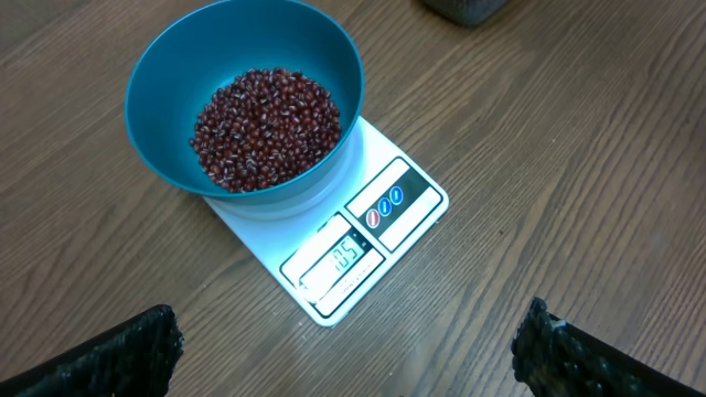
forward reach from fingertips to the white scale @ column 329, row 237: 0.178 m
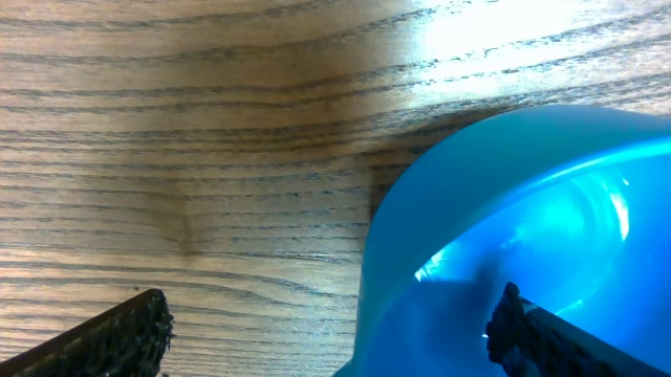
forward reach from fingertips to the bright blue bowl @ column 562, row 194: 0.011 m
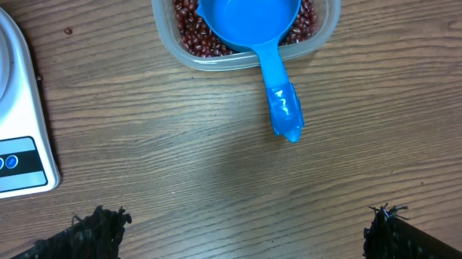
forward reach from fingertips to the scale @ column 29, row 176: 0.151 m
